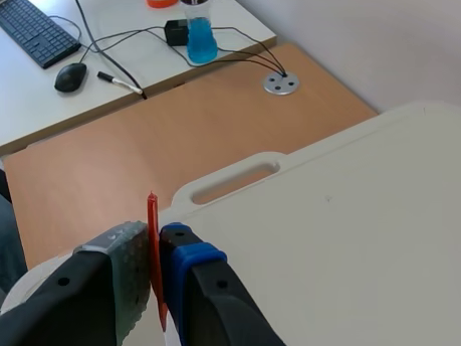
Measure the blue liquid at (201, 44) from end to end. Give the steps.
True size ≈ 9.4 cm
Edges: (197, 18), (204, 62)
Size in the image = √((204 − 197)² + (62 − 18)²) = 45 px
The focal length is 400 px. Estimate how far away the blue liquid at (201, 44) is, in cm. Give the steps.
Distance = focal length × true size / size in the image = 400 × 9.4 / 45 = 83.6 cm
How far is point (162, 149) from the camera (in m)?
0.779
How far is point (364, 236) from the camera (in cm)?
36.5
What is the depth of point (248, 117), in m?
0.799
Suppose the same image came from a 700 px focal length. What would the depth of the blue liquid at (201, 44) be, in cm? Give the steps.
Distance = focal length × true size / size in the image = 700 × 9.4 / 45 = 146.2 cm
